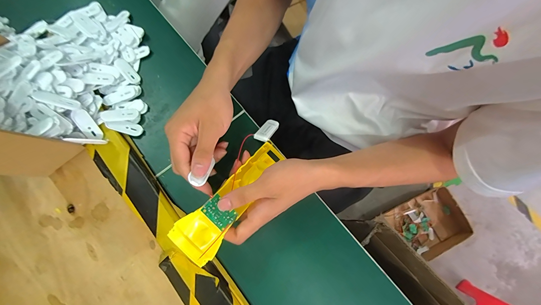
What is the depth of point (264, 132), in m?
0.34
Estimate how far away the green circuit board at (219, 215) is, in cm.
25.9
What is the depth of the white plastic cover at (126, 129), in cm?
34.0
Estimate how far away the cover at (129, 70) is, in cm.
36.5
